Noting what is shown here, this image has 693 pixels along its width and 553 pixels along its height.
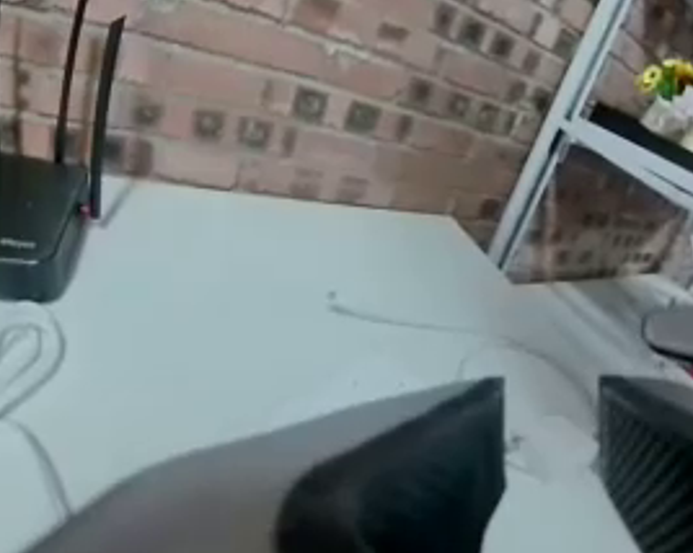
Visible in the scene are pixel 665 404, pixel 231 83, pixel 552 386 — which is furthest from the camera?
pixel 231 83

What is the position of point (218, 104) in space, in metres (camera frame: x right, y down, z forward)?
(-0.179, -0.212, 0.514)

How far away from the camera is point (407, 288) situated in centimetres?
50.6

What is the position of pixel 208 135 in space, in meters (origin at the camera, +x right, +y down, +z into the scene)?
(-0.193, -0.177, 0.536)

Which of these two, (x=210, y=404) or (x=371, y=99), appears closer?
(x=210, y=404)

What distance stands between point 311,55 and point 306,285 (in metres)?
0.297

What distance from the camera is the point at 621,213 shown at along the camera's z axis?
87.0cm

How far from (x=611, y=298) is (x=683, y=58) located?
2.241 feet

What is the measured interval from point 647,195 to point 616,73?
460 mm

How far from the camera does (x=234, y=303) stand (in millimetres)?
420

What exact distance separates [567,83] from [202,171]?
59.9cm

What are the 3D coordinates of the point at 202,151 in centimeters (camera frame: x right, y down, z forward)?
(-20.1, -15.9, 54.8)

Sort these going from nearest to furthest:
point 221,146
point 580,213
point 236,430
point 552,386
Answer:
point 236,430, point 552,386, point 221,146, point 580,213

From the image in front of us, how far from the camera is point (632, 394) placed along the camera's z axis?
0.256 feet

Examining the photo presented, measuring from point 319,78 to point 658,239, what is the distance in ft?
3.936

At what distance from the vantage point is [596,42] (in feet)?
1.578

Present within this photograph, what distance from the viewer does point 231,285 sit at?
440 mm

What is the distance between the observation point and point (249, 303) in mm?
425

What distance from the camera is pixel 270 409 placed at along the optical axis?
1.089ft

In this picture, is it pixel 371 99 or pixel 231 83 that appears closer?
pixel 231 83

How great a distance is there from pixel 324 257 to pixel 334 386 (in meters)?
0.200

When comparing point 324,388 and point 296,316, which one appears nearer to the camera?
point 324,388

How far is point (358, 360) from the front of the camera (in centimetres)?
39.3
